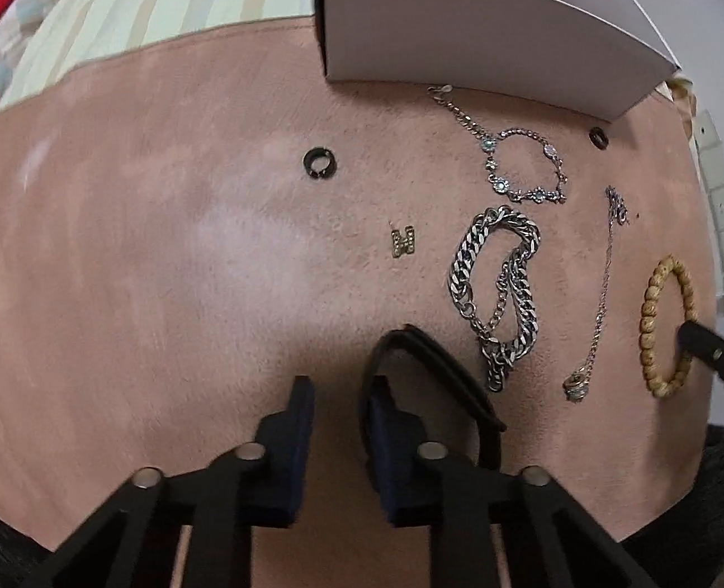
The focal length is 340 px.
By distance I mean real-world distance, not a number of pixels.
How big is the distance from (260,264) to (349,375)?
2.19 inches

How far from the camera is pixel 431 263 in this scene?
136 mm

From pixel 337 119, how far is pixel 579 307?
14.1 centimetres

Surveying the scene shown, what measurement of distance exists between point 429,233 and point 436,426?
7.8cm

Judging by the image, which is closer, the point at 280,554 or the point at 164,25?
the point at 280,554

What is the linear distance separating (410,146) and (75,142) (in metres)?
0.182

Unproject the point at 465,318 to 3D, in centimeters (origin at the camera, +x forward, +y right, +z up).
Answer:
(13.5, 4.2, -1.0)

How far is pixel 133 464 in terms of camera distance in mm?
117

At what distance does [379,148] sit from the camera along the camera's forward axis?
0.457 feet

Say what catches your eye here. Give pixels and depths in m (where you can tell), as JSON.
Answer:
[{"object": "H-shaped charm", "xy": [403, 240], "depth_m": 0.136}, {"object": "black band bracelet", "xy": [439, 370]}, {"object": "thin pendant necklace", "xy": [598, 302]}, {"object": "thick silver chain", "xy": [500, 285]}, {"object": "jewelled bracelet", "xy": [526, 162]}, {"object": "striped cloth", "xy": [157, 11]}]

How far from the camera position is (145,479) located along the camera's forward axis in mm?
60

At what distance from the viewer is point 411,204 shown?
0.138 m

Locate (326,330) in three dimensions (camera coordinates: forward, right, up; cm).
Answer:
(13.0, -1.4, -1.4)

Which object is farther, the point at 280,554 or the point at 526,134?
the point at 526,134

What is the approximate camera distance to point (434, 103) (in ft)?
0.473

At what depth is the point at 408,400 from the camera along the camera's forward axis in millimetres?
130

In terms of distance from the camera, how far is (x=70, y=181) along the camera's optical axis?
12.6 centimetres
